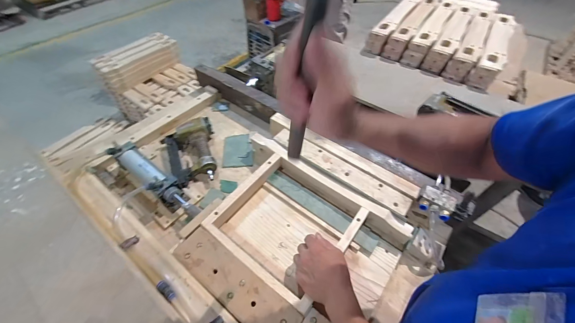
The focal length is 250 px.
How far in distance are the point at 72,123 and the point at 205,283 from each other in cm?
227.0

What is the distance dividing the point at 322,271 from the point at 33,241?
20.50 inches

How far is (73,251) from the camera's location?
0.44 meters

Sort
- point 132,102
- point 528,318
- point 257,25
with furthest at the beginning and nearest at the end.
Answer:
point 257,25 > point 132,102 > point 528,318

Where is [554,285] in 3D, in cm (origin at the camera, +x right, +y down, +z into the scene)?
(20.2, 9.4, 19.0)

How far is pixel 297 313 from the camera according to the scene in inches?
18.04

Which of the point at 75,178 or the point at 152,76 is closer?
the point at 75,178

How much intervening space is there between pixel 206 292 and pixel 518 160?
52.2 centimetres

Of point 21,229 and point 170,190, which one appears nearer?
point 21,229

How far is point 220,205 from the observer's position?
0.59 meters

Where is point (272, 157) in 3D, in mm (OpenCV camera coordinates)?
(-41, -10, 687)

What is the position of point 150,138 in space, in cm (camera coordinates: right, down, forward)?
(-43.8, -7.3, 80.1)

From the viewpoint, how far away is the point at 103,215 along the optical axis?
551 millimetres

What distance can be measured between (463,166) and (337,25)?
170.5 centimetres

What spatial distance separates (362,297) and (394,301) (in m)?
0.07

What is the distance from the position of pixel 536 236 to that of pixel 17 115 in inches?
111.96

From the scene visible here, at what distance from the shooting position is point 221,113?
2.973 feet

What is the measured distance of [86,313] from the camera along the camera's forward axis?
37.6 centimetres

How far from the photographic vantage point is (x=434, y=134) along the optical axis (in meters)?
0.34

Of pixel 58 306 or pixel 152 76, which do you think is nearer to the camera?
pixel 58 306

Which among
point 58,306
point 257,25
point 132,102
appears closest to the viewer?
point 58,306

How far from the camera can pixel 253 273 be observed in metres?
0.50

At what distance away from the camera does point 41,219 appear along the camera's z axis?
1.556 feet
